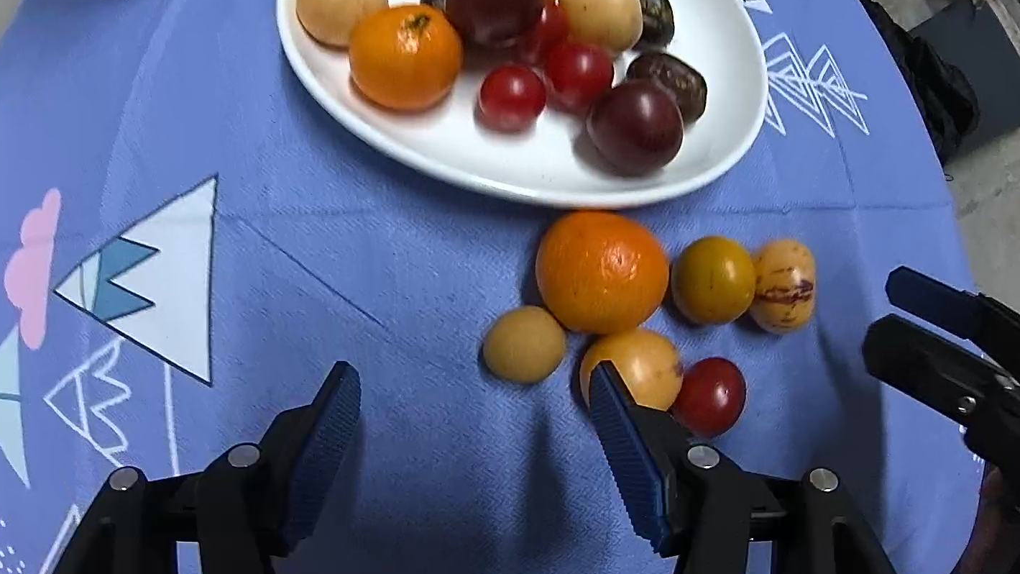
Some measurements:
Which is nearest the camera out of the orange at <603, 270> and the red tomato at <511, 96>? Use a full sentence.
In the comparison between the orange at <603, 270> and the red tomato at <511, 96>, the closer to the camera is the orange.

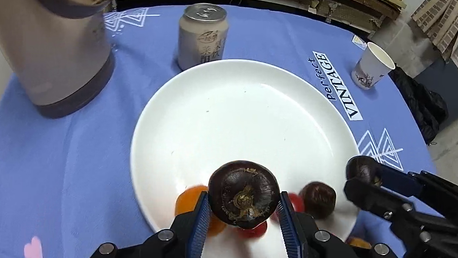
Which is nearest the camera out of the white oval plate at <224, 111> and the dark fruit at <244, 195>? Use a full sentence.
In the comparison between the white oval plate at <224, 111> and the dark fruit at <244, 195>, the closer to the camera is the dark fruit.

